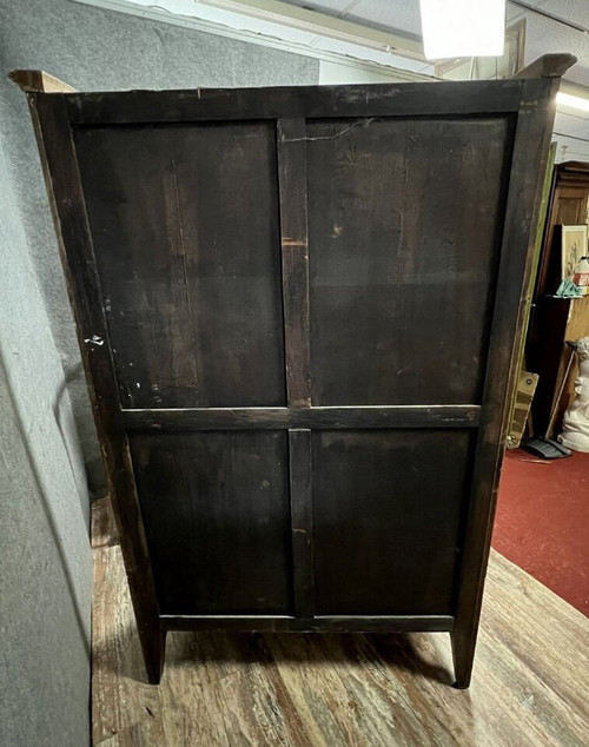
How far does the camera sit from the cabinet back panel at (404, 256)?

About 134 centimeters.

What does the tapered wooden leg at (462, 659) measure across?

About 7 centimeters, judging by the image.

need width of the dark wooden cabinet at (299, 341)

Close to 129 centimeters.

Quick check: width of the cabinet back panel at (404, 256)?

Around 53 centimeters across.

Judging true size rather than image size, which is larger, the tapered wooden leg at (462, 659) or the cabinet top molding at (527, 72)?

The cabinet top molding is bigger.

